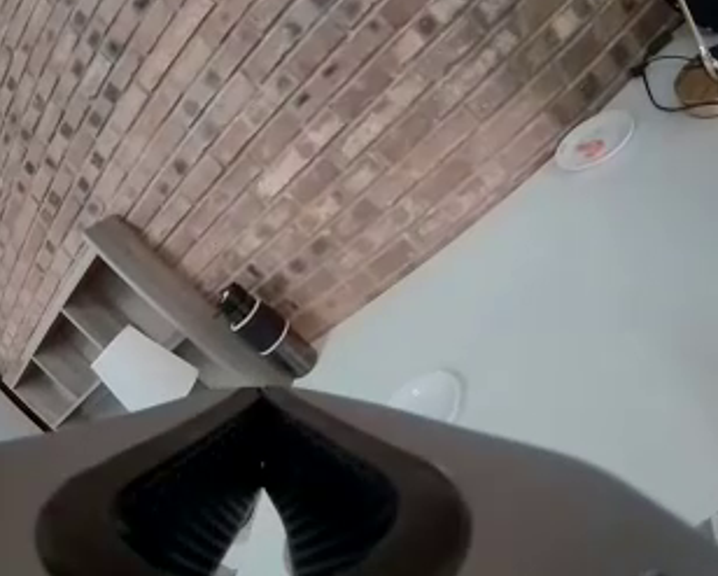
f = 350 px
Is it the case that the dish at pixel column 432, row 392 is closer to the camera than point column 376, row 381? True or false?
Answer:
True.
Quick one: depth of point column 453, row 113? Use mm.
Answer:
600 millimetres, roughly.
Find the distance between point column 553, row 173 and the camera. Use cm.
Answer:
Its depth is about 60.5 centimetres.
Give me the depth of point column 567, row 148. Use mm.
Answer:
Maybe 594 millimetres.
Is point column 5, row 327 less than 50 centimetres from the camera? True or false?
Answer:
False.
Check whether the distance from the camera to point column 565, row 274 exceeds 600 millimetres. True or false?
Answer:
False.
